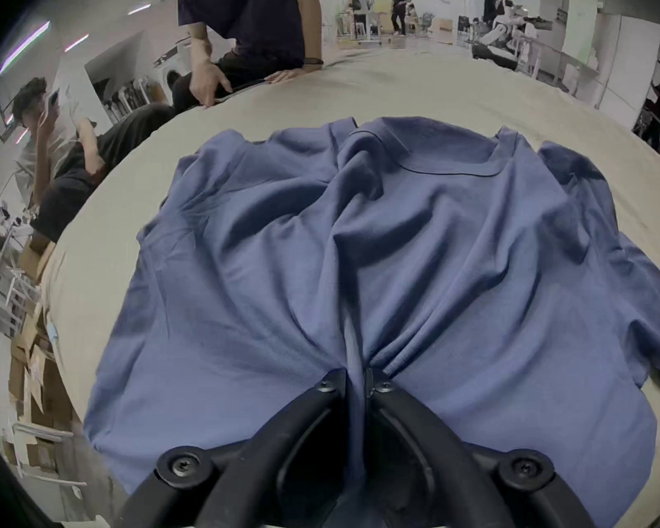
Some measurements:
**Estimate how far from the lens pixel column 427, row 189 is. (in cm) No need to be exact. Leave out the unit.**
15

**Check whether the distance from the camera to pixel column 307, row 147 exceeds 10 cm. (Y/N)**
Y

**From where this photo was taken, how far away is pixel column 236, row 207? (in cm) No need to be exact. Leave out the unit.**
17

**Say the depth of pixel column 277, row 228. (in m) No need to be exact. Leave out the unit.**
0.16

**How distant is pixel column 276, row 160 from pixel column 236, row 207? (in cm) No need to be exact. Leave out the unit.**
6

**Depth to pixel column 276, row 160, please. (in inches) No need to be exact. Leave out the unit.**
8

